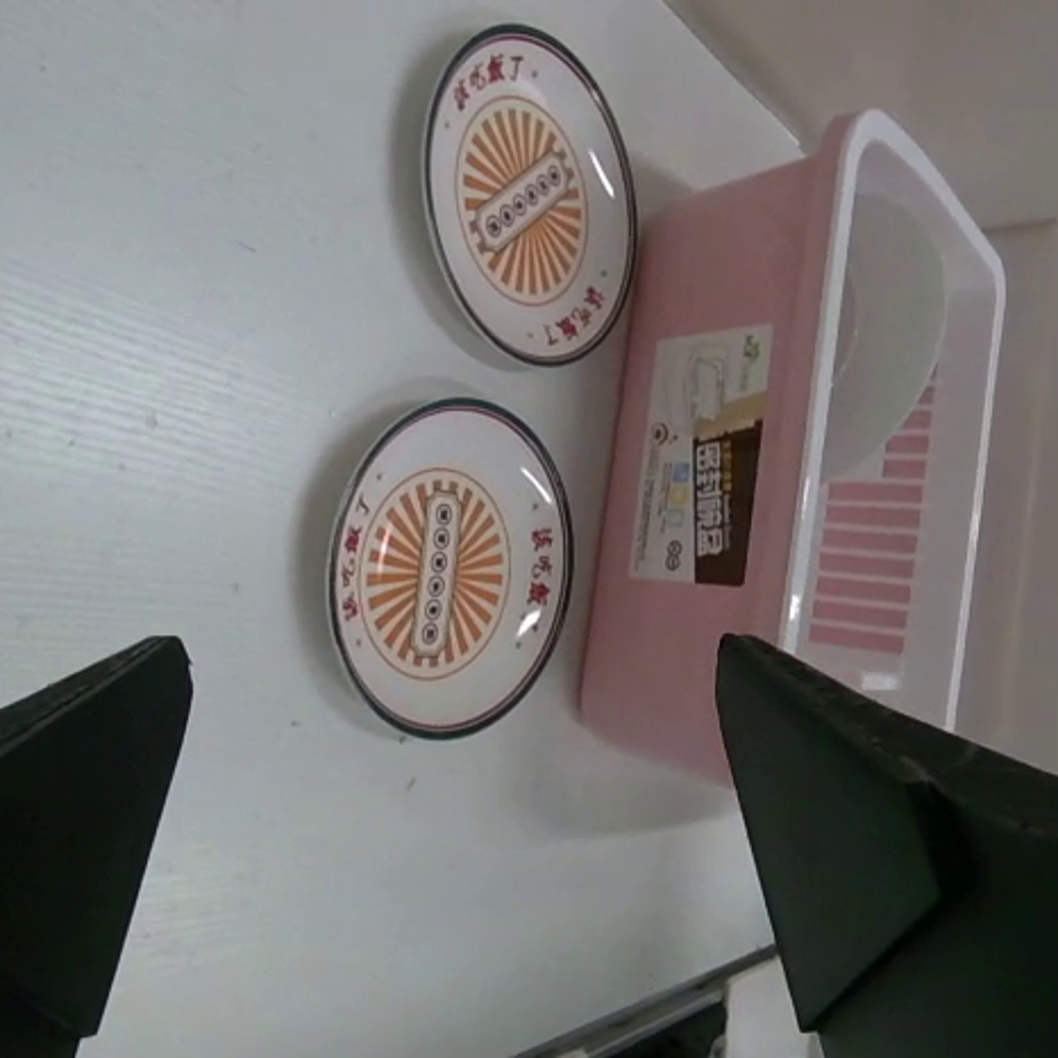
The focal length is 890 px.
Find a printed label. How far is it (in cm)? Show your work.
Pixel: (709, 375)
Opposite edges: (687, 583), (715, 332)
Size in pixels = √((715 - 687)² + (583 - 332)²) = 253 px
Real size ≈ 14.8 cm
Distance = focal length · real size / size in pixels = 890 · 14.8 / 253 = 52.1 cm
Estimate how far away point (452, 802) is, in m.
0.500
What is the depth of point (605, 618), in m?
0.559
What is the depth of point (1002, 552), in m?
0.842
